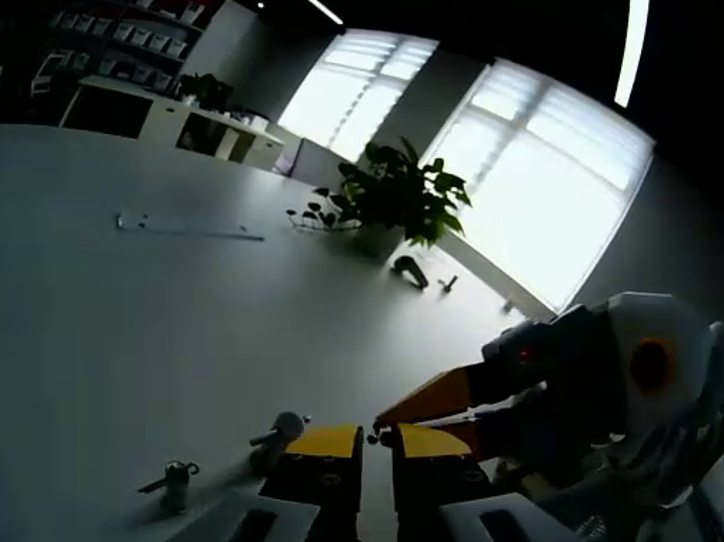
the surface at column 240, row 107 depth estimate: 327 cm
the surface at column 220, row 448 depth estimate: 19 cm
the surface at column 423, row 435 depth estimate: 9 cm
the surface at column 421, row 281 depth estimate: 90 cm
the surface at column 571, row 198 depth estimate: 201 cm
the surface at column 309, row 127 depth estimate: 358 cm
